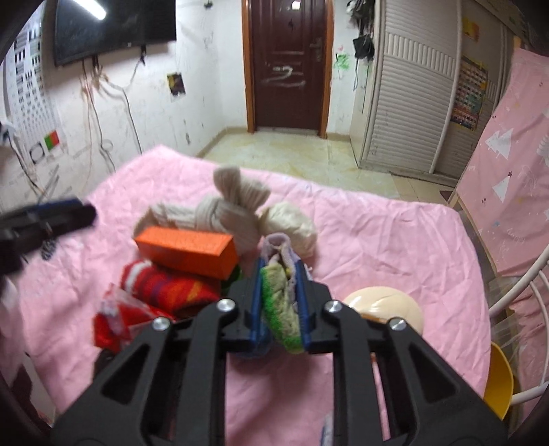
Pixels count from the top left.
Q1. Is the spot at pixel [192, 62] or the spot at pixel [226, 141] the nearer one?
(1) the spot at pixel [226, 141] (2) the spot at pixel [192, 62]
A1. (2) the spot at pixel [192, 62]

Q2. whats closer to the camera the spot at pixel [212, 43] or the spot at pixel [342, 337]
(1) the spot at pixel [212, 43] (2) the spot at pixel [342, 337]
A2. (2) the spot at pixel [342, 337]

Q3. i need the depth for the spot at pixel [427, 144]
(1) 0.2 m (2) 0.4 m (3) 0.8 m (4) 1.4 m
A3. (4) 1.4 m

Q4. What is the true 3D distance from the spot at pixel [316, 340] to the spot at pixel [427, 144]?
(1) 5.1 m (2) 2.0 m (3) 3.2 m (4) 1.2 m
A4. (2) 2.0 m

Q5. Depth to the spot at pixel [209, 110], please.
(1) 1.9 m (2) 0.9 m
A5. (1) 1.9 m

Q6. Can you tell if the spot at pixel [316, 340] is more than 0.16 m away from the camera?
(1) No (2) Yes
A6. (1) No

